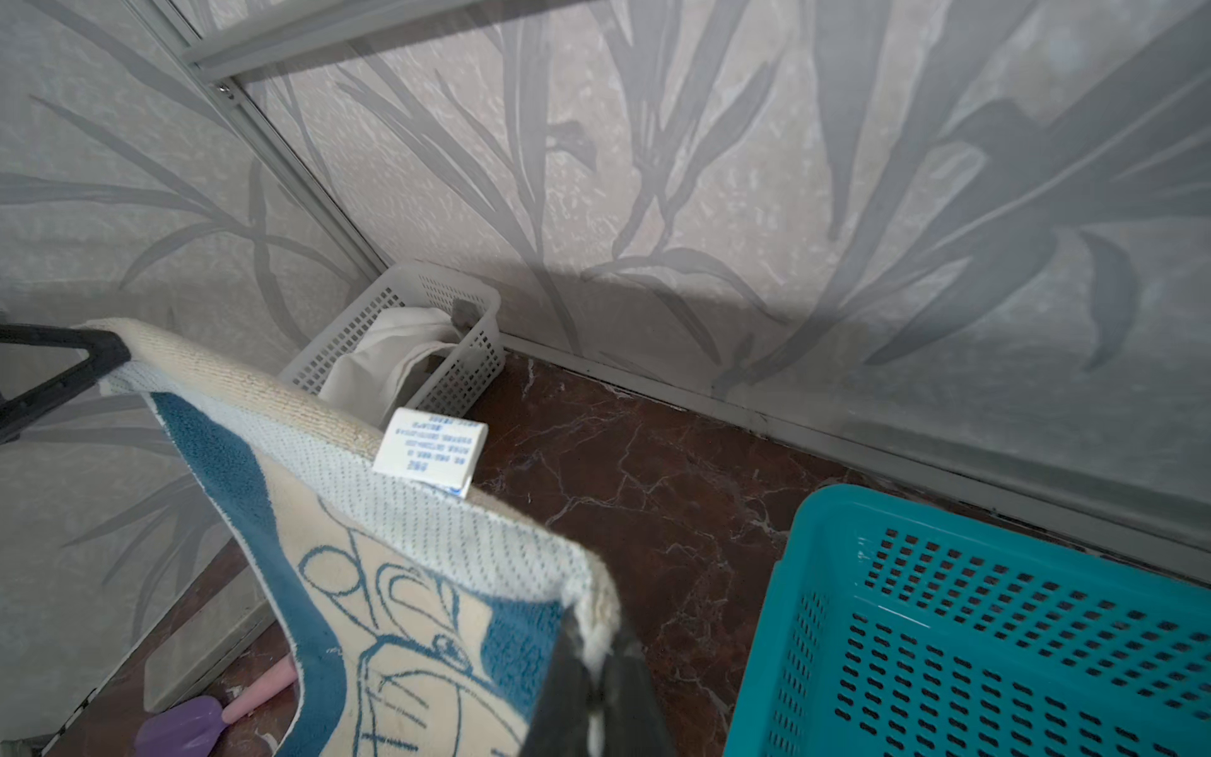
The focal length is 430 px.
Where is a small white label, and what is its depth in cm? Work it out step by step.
Position in the image: (431, 448)
Edges: (420, 481), (440, 415)
Apparent span = sqrt((440 - 420)^2 + (481 - 415)^2) = 69 px
True span ≈ 2.3 cm
Distance = focal length * true span / apparent span = 430 * 2.3 / 69 = 14.3 cm
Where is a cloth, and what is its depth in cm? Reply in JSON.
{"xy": [376, 376], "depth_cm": 48.4}
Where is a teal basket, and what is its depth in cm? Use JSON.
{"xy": [952, 637], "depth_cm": 30.1}
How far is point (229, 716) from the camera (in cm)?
43.5
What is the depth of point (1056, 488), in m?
0.332
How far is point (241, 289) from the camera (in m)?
0.611
